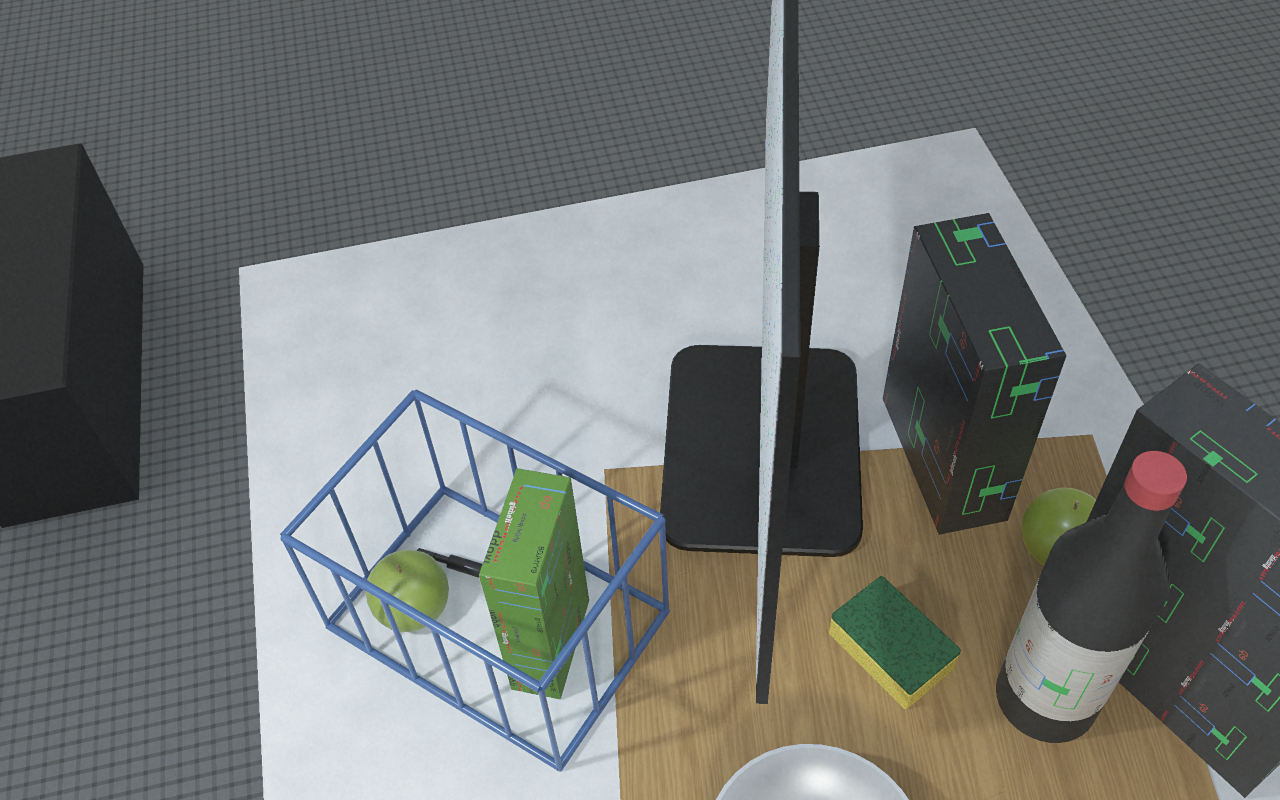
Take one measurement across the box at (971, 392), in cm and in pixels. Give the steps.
Physical size: about 25.1 cm
Edges: (946, 532), (1000, 234)
Apparent size = sqrt((1000 - 946)^2 + (532 - 234)^2) = 303 px
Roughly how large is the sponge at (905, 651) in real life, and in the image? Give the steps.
Physical size: about 9.0 cm
Edges: (851, 598), (937, 683)
Apparent size = sqrt((937 - 851)^2 + (683 - 598)^2) = 121 px
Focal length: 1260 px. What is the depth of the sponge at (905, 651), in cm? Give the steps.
Depth = focal length * physical size / apparent size = 1260 * 9.0 / 121 = 93.7 cm
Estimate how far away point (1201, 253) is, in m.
2.142
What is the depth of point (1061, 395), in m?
1.134
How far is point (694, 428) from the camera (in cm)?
111.5
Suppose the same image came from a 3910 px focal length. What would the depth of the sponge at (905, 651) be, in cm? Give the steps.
Depth = focal length * physical size / apparent size = 3910 * 9.0 / 121 = 290.8 cm
